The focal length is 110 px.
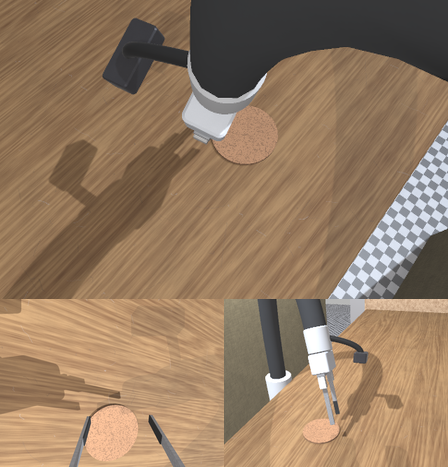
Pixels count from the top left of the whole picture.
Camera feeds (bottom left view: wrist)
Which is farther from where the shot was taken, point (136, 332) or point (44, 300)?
point (136, 332)

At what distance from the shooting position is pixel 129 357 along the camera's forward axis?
188 mm

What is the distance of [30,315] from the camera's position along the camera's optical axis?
13.9cm

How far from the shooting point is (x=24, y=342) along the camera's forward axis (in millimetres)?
139

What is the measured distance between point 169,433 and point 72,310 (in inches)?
11.09

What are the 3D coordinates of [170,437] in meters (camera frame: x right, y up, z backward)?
(0.122, -0.115, -0.232)

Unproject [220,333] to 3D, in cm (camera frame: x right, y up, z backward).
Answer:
(25.8, 11.7, -26.3)

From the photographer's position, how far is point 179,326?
8.66 inches

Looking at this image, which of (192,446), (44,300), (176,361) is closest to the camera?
(44,300)

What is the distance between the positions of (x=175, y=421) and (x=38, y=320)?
294 mm

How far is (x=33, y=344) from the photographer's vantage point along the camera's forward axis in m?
0.142

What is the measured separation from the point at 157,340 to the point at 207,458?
32.0cm

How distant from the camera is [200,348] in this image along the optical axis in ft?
0.800

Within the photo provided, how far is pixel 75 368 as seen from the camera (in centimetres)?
16.1

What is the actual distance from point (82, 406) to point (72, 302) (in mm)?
148

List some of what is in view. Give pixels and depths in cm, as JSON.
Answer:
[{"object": "coaster", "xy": [112, 432], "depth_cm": 18.3}]

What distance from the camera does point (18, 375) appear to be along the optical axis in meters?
0.140

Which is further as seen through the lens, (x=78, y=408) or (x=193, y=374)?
(x=193, y=374)
